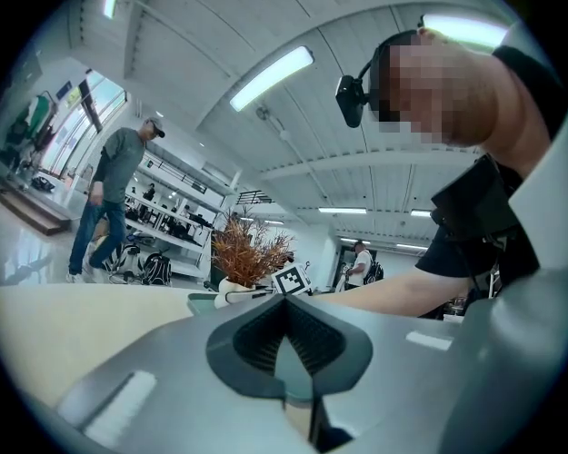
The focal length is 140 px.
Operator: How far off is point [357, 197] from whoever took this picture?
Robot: ~10.4 feet
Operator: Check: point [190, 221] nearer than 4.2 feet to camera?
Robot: no
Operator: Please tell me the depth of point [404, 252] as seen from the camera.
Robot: ~14.5 feet
